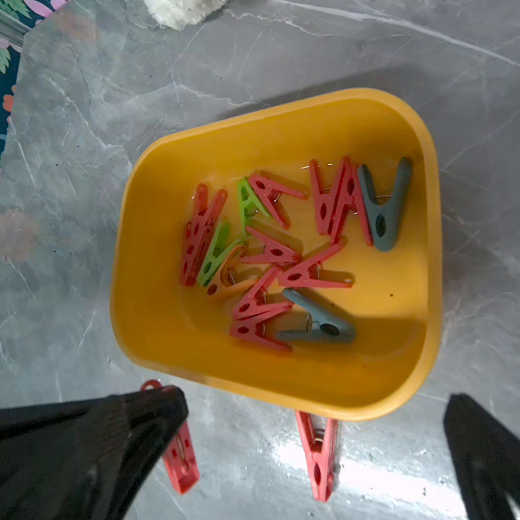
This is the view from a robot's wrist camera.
From the camera's view, relative to the grey-blue clothespin located at x=385, y=214, the red peg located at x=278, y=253 is on the left.
The gripper is, relative to the shallow yellow plastic storage box located at x=394, y=298 in this image, on the left.
Seen from the camera, the offset of the red A-shaped plastic clothespin located at x=319, y=448 from the grey-blue clothespin located at x=385, y=214 is 4 cm to the left, 15 cm down and 1 cm forward.
